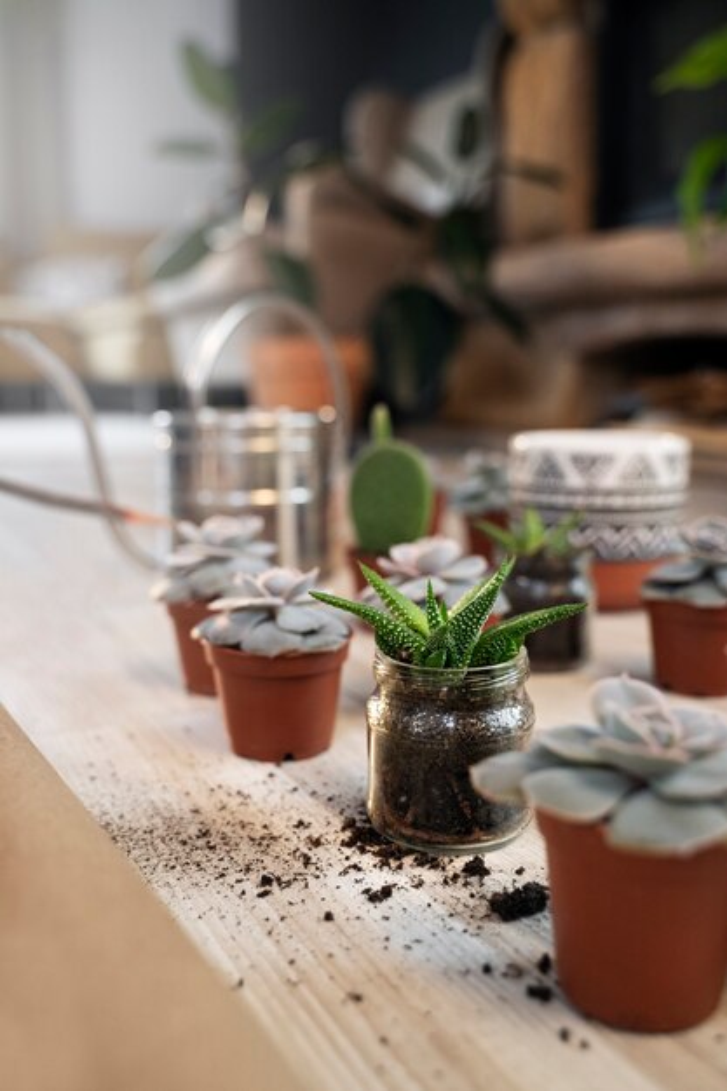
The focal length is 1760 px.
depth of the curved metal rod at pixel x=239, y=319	113.6 cm
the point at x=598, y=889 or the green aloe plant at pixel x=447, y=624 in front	The point at x=598, y=889
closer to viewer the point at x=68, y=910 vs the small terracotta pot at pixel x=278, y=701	The point at x=68, y=910
